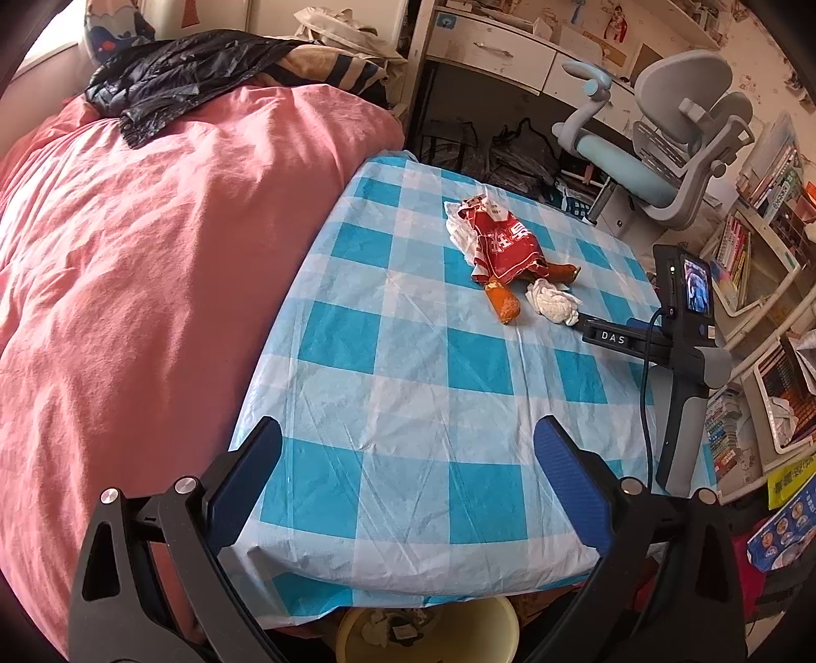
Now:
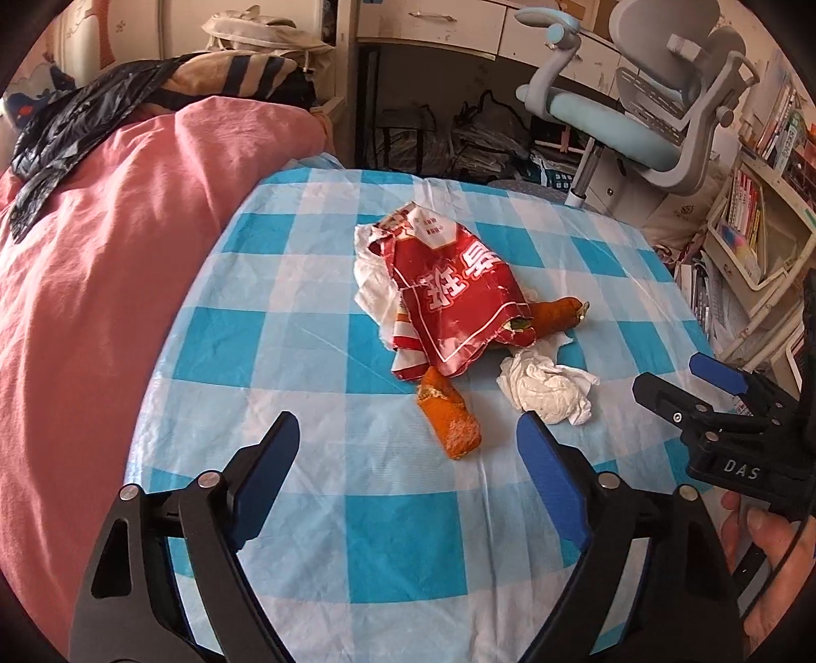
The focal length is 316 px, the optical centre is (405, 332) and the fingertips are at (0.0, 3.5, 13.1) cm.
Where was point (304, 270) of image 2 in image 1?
[413, 219]
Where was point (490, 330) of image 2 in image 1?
[524, 264]
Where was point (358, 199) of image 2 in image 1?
[441, 187]
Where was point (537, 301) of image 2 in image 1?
[550, 262]
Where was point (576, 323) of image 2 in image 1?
[572, 279]
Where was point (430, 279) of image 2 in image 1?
[492, 236]
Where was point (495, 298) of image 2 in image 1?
[528, 250]
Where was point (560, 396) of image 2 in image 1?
[561, 305]
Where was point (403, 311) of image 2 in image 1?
[479, 247]
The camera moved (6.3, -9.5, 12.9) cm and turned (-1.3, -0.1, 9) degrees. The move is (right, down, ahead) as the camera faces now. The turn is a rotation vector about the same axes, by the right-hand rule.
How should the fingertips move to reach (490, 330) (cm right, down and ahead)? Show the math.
Match in image 1: (524, 264)
Lens distortion: too large to triangulate
Depth ≈ 17.3 cm
Right of the camera = (x − centre x) × depth / focal length = (490 − 405) × 17.3 / 316 = 4.7 cm
Down from the camera = (y − centre y) × depth / focal length = (330 − 332) × 17.3 / 316 = -0.1 cm
Offset = (right, down, depth) − fingertips = (4.7, -0.1, 17.3) − (0.0, 3.5, 13.1) = (4.7, -3.6, 4.2) cm
Between the fingers? no
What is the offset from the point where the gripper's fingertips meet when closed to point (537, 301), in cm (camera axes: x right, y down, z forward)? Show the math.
Match in image 1: (550, 262)
Lens distortion: too large to triangulate
Depth ≈ 21.8 cm
Right of the camera ≈ 9.7 cm
Down from the camera ≈ -2.3 cm
Offset = (right, down, depth) − fingertips = (9.7, -2.3, 21.8) − (0.0, 3.5, 13.1) = (9.7, -5.8, 8.7) cm
Between the fingers? no
